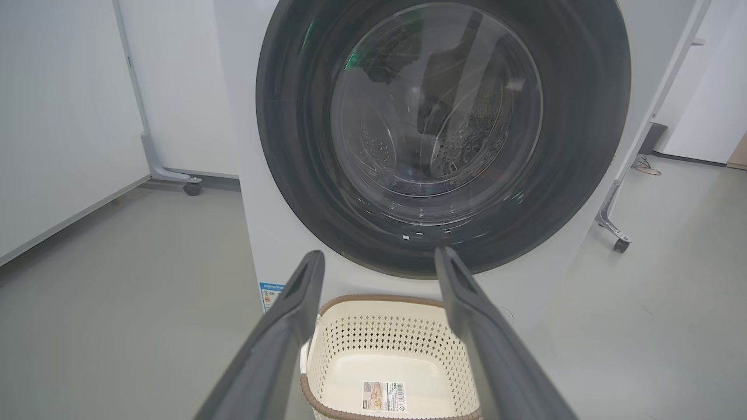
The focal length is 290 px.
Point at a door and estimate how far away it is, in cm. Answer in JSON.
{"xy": [583, 116], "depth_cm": 35.4}
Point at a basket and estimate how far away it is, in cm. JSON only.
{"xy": [379, 299], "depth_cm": 51.1}
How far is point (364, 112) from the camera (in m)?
0.388
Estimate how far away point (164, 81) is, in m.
0.820
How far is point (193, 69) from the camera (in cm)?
79.7
